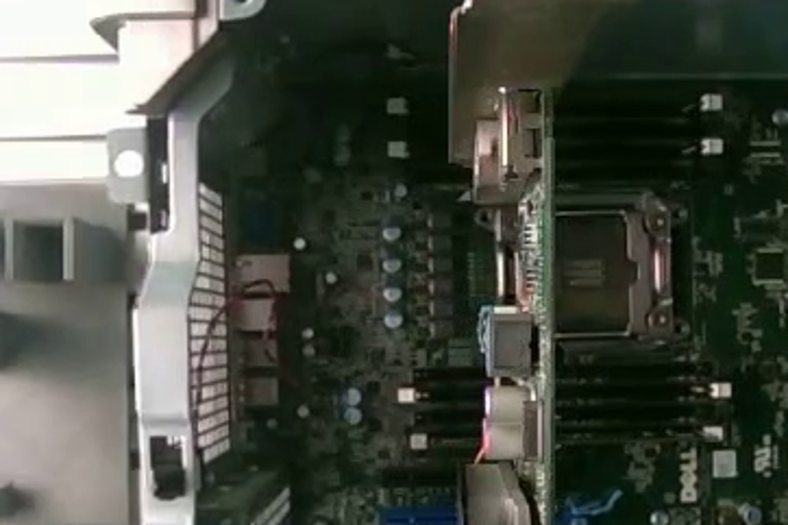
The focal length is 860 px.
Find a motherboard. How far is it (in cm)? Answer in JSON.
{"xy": [710, 325], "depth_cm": 41.8}
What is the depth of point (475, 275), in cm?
41.4
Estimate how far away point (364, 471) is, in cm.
41.6
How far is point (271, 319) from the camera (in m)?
0.385
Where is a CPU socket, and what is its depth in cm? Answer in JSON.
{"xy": [612, 255], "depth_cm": 41.4}
